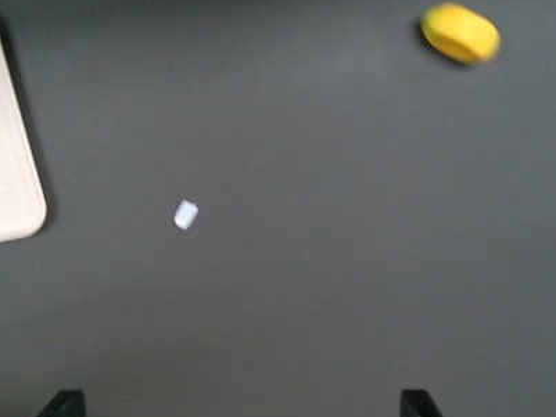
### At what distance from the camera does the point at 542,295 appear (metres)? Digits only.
0.685

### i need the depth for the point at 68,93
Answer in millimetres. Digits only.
605

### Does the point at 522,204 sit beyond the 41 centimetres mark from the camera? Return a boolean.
True

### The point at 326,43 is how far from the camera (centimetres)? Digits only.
61.4

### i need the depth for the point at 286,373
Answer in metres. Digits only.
0.678

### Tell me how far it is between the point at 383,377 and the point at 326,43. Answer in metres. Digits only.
0.422

